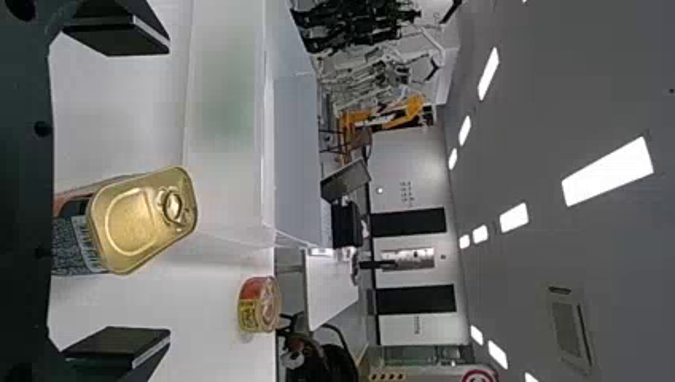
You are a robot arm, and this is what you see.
The camera sees the point at (113, 166) at a depth of 28.0cm.
distance from the point at (113, 166) to the point at (580, 210) is roughly 361.3cm
Of the point at (403, 218) and the point at (335, 74), nearest the camera position is the point at (335, 74).
Taking depth into account, the point at (335, 74) and the point at (403, 218) are 277.3cm apart.
The point at (580, 210) is at a depth of 305.3cm.
Between the point at (167, 18) and the point at (121, 322), the more distant from the lens is the point at (167, 18).
The point at (191, 284) lies at roughly 36.6cm from the camera.
The straight-line distance between the point at (167, 18) and the point at (121, 322) is 30.9cm.
